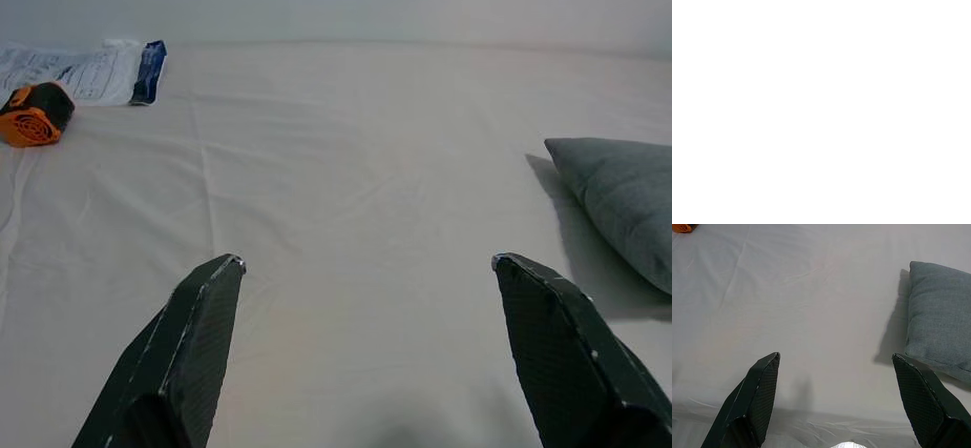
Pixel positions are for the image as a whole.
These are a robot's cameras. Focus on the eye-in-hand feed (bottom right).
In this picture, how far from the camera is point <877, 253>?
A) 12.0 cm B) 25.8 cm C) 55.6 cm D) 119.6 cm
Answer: C
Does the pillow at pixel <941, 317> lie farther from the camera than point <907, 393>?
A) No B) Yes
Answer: B
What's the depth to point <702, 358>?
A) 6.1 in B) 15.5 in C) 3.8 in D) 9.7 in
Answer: B
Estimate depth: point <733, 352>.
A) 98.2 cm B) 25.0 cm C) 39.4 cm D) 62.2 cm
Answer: C
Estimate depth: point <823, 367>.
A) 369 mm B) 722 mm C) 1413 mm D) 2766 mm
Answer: A
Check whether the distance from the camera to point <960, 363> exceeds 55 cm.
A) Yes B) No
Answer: B
